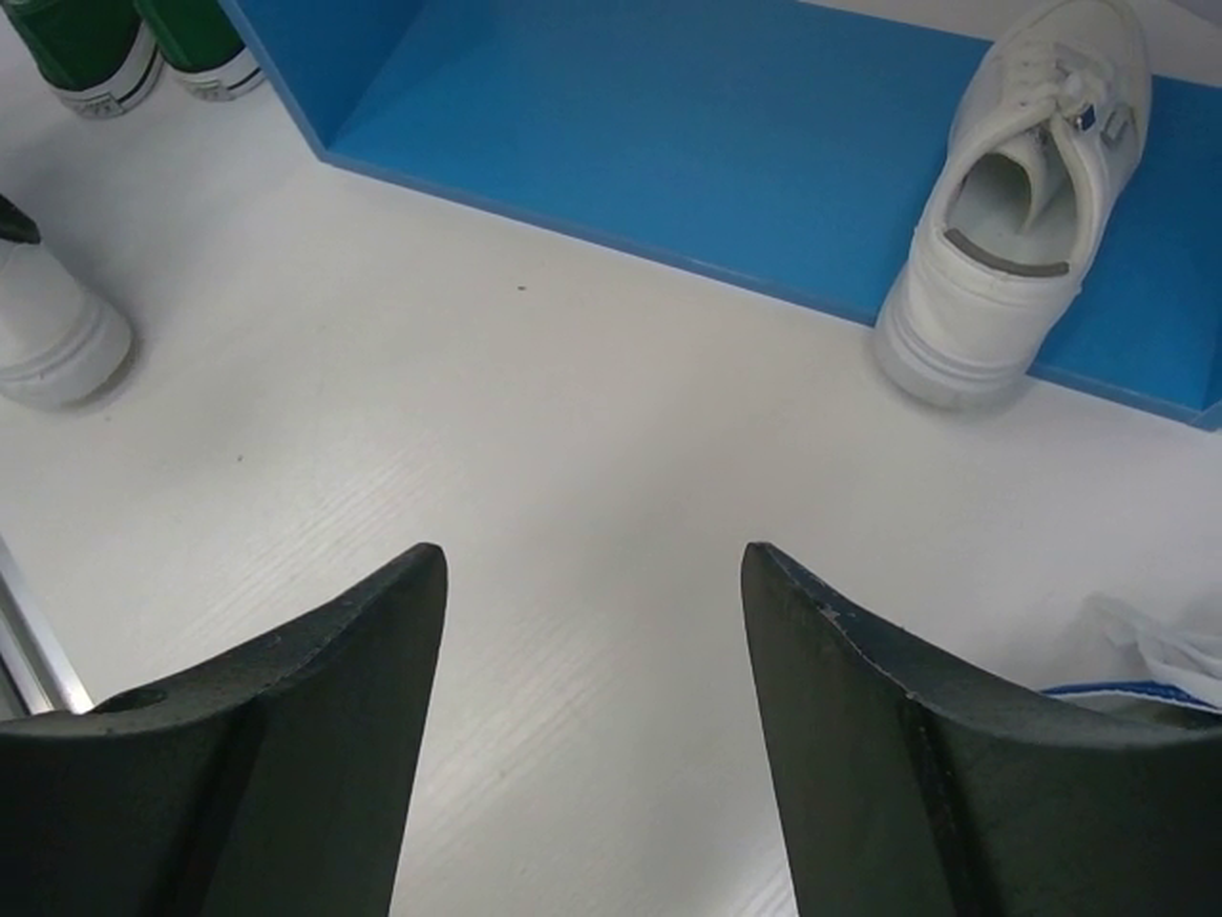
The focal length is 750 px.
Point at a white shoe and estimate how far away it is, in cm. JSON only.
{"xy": [1054, 113], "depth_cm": 30.9}
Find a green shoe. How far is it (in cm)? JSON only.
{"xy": [90, 46], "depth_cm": 46.3}
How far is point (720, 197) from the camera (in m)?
0.409
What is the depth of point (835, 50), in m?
0.438
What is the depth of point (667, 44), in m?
0.454
